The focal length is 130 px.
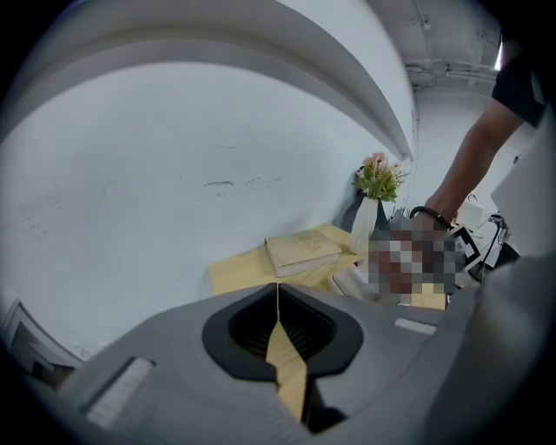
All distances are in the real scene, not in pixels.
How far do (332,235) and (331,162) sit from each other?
0.35 metres

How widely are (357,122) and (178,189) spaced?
0.95 m

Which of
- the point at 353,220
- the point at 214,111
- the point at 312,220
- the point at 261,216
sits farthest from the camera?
the point at 353,220

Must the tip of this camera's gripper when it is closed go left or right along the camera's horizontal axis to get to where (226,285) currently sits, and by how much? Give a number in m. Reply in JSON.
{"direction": "left", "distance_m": 0.153}

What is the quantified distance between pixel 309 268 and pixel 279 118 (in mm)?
495

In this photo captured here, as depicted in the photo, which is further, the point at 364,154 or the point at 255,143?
the point at 364,154

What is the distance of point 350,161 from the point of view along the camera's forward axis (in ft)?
2.18

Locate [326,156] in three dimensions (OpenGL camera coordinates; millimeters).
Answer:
(216, 292, -540)

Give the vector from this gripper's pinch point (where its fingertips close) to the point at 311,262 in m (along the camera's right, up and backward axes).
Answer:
(0.092, -0.074, -0.272)

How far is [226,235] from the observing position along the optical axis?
0.40 metres

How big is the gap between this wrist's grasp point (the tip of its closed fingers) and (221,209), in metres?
0.32

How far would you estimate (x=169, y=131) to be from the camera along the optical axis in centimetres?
22.3

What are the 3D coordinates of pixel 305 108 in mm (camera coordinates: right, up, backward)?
(102, 427, -400)

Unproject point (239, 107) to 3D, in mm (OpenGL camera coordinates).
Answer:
(-109, 319, -290)

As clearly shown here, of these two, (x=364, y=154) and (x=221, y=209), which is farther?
(x=364, y=154)

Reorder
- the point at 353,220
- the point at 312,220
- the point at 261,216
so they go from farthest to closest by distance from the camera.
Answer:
the point at 353,220 > the point at 312,220 > the point at 261,216

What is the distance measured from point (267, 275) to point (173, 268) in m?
0.29

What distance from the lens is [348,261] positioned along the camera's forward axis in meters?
0.42

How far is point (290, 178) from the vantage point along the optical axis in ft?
1.54

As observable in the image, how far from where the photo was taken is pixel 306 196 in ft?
1.79

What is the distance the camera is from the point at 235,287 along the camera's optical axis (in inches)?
12.83

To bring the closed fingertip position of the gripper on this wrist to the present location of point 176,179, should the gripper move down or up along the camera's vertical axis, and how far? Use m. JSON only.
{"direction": "up", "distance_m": 0.158}

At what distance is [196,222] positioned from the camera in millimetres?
335

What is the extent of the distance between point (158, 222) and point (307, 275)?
17.58 inches

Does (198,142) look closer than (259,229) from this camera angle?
Yes

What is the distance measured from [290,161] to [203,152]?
28.5 cm

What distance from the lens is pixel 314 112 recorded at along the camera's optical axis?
1.400ft
